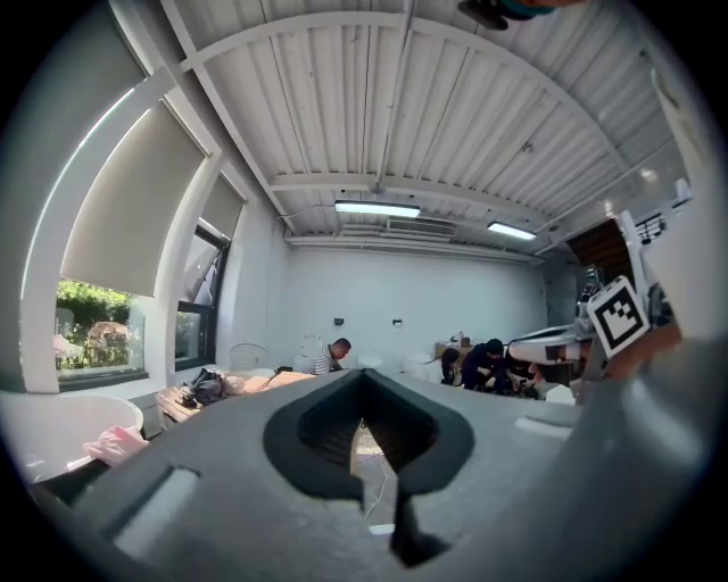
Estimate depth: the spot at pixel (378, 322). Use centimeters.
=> Its depth is about 318.5 cm.
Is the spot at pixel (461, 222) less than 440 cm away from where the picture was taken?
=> yes
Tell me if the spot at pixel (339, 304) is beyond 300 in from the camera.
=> no
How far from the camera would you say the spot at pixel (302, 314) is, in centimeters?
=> About 314.9 cm from the camera.
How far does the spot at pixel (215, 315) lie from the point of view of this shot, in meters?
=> It's roughly 1.628 m from the lens.
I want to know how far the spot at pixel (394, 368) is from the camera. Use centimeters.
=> Looks like 302.2 cm.
